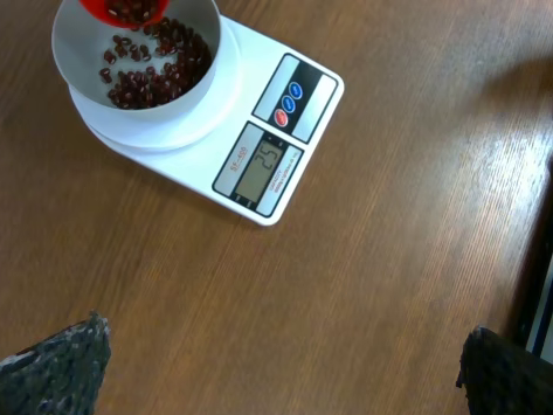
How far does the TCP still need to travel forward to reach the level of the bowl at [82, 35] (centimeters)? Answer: 25.0
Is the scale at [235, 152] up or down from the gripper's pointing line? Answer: down
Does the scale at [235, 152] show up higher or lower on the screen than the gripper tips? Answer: Higher
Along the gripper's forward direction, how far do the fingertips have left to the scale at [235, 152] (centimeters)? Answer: 24.1
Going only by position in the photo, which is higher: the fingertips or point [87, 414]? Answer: The fingertips
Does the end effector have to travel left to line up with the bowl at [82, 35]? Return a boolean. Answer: True
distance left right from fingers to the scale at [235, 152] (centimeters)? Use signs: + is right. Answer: -4.7
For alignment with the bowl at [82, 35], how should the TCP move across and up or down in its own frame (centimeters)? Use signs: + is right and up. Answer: -16.2, 6.6
